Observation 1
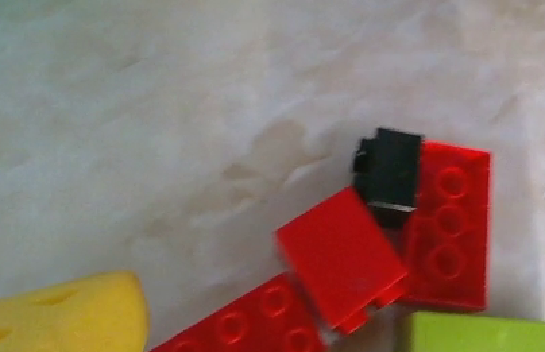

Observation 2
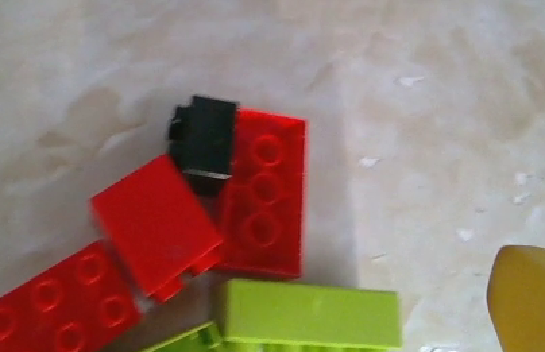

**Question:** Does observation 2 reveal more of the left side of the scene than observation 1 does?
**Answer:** no

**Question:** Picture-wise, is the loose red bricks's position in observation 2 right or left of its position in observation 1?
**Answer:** left

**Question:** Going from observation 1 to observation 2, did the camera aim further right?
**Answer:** yes

